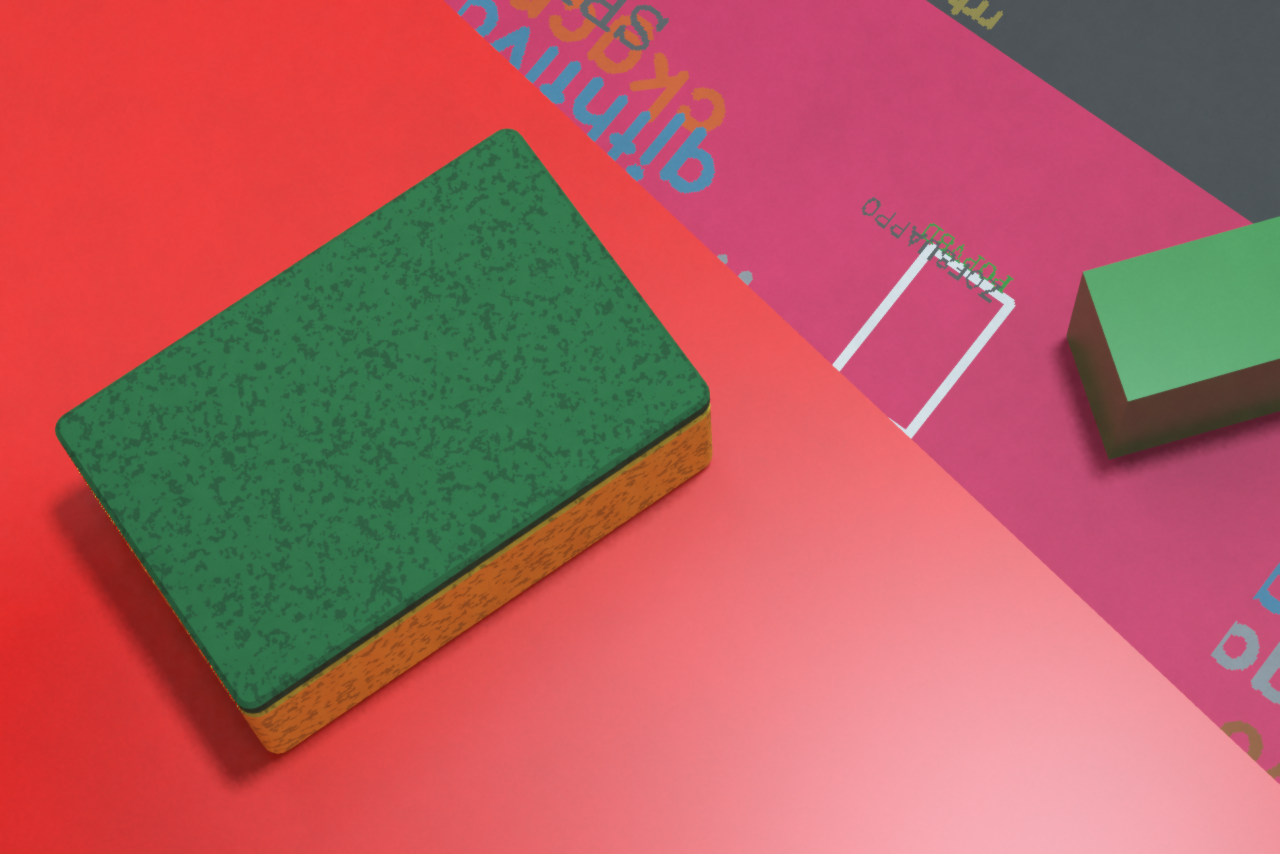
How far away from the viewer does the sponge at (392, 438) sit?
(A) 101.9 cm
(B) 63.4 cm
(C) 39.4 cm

(B)

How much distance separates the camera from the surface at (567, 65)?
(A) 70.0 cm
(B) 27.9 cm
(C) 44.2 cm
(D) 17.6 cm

(A)

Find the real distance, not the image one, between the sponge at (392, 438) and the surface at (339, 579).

2.8 cm

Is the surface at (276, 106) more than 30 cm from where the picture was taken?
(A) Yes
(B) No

(A)

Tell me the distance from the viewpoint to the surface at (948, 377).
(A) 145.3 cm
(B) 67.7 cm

(B)

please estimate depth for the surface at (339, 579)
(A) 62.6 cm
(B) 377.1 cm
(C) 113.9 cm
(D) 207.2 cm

(A)

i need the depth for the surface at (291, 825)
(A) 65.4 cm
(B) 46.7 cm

(A)

